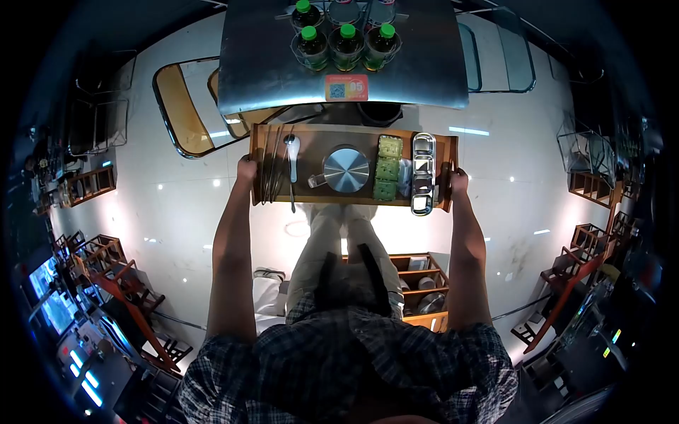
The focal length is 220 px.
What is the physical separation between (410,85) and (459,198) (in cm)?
35.8

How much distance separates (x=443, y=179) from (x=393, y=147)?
213 mm

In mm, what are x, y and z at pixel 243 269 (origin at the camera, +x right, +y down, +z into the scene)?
(-172, 118, 351)

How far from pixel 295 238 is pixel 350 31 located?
1.349m

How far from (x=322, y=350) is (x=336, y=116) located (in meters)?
1.250

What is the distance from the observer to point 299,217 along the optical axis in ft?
4.647

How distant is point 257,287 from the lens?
134.8 cm

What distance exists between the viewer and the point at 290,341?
21.5 cm

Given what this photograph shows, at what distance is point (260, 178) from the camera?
642 mm

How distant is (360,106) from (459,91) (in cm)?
54.0

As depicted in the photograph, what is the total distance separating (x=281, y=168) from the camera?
66.3cm

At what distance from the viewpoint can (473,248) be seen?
15.13 inches

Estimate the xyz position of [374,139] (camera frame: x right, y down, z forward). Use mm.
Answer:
(107, -199, 635)

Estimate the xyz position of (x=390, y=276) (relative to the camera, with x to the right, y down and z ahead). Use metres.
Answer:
(0.148, 0.209, 0.590)

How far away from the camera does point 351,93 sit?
0.558 meters

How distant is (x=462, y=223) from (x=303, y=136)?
50.3 cm

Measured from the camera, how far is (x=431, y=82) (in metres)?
0.548

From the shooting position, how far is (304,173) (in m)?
0.665
